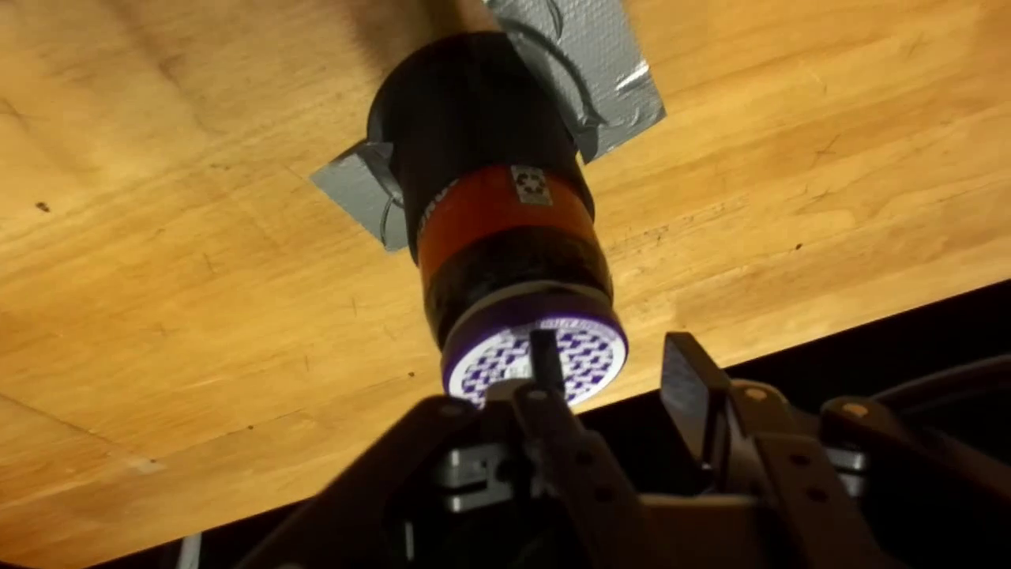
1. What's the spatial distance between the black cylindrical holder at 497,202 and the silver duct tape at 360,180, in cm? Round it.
11 centimeters.
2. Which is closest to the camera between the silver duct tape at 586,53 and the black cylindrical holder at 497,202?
The black cylindrical holder.
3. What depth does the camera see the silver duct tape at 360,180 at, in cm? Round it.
29 centimeters.
